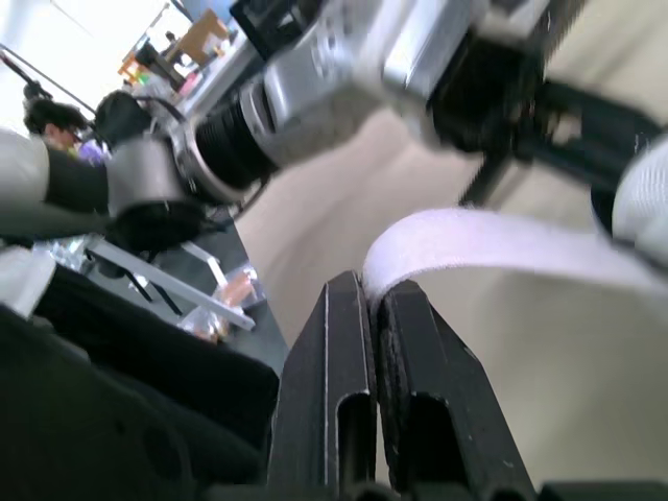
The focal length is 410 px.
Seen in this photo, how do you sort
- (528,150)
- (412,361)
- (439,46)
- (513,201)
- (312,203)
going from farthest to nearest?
(312,203)
(513,201)
(528,150)
(439,46)
(412,361)

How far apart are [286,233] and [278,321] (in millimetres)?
92

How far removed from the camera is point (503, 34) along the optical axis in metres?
0.148

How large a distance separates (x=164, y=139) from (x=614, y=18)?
0.296 metres

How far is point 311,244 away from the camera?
0.329m

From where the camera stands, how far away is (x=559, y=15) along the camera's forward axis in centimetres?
15.1

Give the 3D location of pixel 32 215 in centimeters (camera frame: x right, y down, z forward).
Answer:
(-19.2, -2.4, 25.8)

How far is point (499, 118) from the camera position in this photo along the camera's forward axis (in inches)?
6.04

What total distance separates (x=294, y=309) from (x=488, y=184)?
0.545ft

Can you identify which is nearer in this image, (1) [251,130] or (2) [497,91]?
(2) [497,91]

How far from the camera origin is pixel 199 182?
27.5 cm

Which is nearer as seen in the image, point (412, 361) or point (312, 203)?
point (412, 361)

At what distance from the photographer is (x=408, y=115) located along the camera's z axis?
16.3 cm

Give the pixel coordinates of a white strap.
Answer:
(490, 245)

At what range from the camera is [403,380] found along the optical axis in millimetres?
64

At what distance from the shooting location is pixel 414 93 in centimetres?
13.1

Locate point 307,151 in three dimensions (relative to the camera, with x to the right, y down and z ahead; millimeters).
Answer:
(-17, -64, 260)

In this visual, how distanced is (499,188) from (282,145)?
13.1 cm
